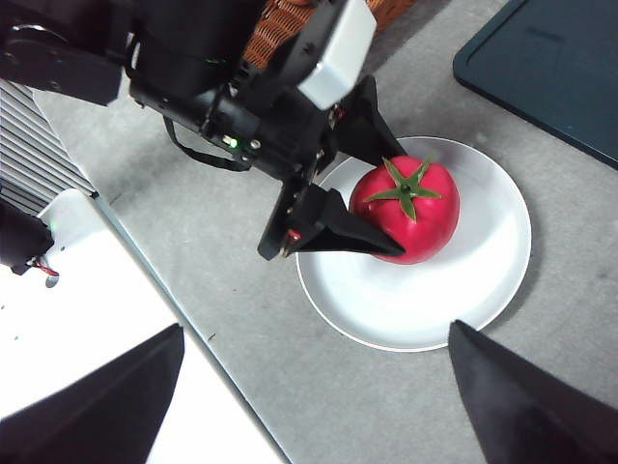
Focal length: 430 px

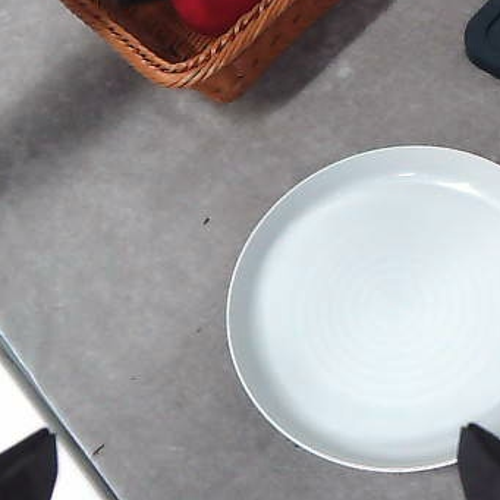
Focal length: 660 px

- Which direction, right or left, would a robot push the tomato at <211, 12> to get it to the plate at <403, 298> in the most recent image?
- right
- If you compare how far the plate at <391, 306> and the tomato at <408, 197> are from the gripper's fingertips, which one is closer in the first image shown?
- the tomato
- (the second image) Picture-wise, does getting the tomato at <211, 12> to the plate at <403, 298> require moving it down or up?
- down
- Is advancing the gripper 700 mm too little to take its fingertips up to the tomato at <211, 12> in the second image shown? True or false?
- false
